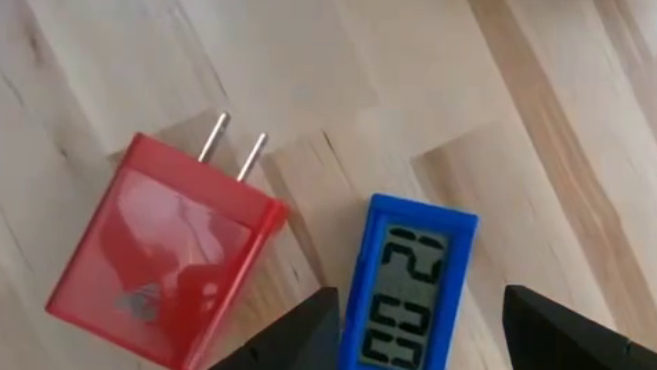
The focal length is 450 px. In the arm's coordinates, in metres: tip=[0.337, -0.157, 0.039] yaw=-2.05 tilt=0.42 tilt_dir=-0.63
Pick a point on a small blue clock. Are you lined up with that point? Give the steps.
Small blue clock: at (407, 298)
Going straight down, the gripper lands at: (417, 292)
Offset right in the picture ≈ -0.003 m
Offset up in the picture ≈ -0.001 m
Picture right, in the arm's axes = (cos(yaw), sin(yaw)) = (cos(-2.05), sin(-2.05)) = (-0.461, -0.887)
Picture up, in the arm's axes = (-sin(yaw), cos(yaw)) = (0.887, -0.461)
Move = offset right · picture right + offset up · picture up = -0.003 · (-0.461, -0.887) + (-0.001) · (0.887, -0.461) = (0.000, 0.003) m
New position = tip + move = (0.337, -0.157) + (0.000, 0.003) = (0.337, -0.154) m
Distance to move = √(0.000² + 0.003²) = 0.003 m
Lined up (within 0.02 m)? 0.003 < 0.02, so yes
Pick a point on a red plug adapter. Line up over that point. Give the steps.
Red plug adapter: at (165, 259)
Going straight down, the gripper lands at: (417, 292)
Offset right in the picture ≈ -0.067 m
Offset up in the picture ≈ 0.010 m
Picture right, in the arm's axes = (cos(yaw), sin(yaw)) = (cos(-2.05), sin(-2.05)) = (-0.461, -0.887)
Picture up, in the arm's axes = (-sin(yaw), cos(yaw)) = (0.887, -0.461)
Move = offset right · picture right + offset up · picture up = -0.067 · (-0.461, -0.887) + 0.010 · (0.887, -0.461) = (0.040, 0.055) m
New position = tip + move = (0.337, -0.157) + (0.040, 0.055) = (0.377, -0.102) m
Distance to move = √(0.040² + 0.055²) = 0.068 m
Lined up before the move (within 0.02 m)? 0.068 ≥ 0.02, so no
